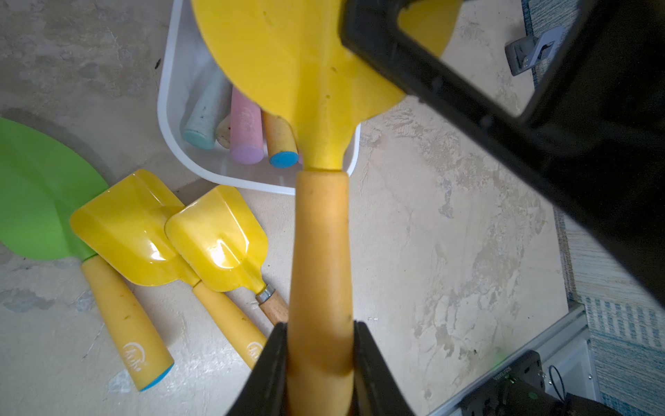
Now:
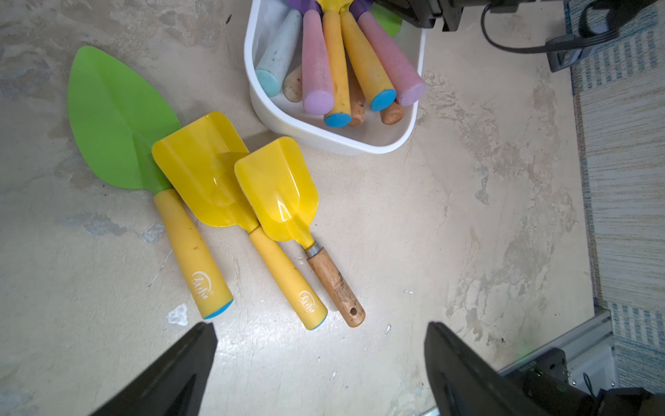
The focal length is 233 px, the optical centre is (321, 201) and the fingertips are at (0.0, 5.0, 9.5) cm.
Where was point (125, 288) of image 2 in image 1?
[57, 363]
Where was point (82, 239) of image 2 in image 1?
[4, 319]
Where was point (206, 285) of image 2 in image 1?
[139, 356]
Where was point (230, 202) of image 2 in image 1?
[171, 257]
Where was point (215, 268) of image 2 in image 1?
[151, 334]
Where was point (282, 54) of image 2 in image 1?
[211, 108]
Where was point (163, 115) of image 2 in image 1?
[87, 176]
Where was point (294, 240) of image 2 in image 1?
[243, 286]
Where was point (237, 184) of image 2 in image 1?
[170, 242]
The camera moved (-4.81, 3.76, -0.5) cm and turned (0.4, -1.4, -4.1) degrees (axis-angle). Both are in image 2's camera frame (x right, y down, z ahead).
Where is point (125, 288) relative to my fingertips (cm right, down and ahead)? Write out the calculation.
Match in image 1: (57, 363)
Lens distortion: small
Without the rotation = (57, 363) rotated by (-0.4, 1.4, 4.1) degrees = (58, 342)
Disparity in x = 58 − 125 = -67 px
Pixels from centre = 58 − 321 = -263 px
Depth = (focal length × move right − pixels from centre × move ahead) / disparity = (233 × (-4.81) − (-263) × (-0.5)) / (-67) = (-1120.73 − 131.5) / (-67) = -1252.23 / (-67) = 18.7 cm
Right of the camera ≈ -15.7 cm
Down from the camera ≈ 6.5 cm
Offset = (right, down, depth) − fingertips = (-15.7, 6.5, 18.7) − (0.0, 5.0, 9.5) = (-15.7, 1.5, 9.2) cm
Would closing now pinch that exact spot? no
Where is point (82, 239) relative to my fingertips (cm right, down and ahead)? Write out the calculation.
Match in image 1: (4, 319)
Lens distortion: small
Without the rotation = (4, 319) rotated by (-0.4, 1.4, 4.1) degrees = (11, 295)
Disparity in x = 11 − 82 = -71 px
Pixels from centre = 11 − 321 = -310 px
Depth = (focal length × move right − pixels from centre × move ahead) / disparity = (233 × (-4.81) − (-310) × (-0.5)) / (-71) = (-1120.73 − 155) / (-71) = -1275.73 / (-71) = 18.0 cm
Right of the camera ≈ -18.6 cm
Down from the camera ≈ 2.8 cm
Offset = (right, down, depth) − fingertips = (-18.6, 2.8, 18.0) − (0.0, 5.0, 9.5) = (-18.6, -2.2, 8.5) cm
Would closing now pinch that exact spot? no
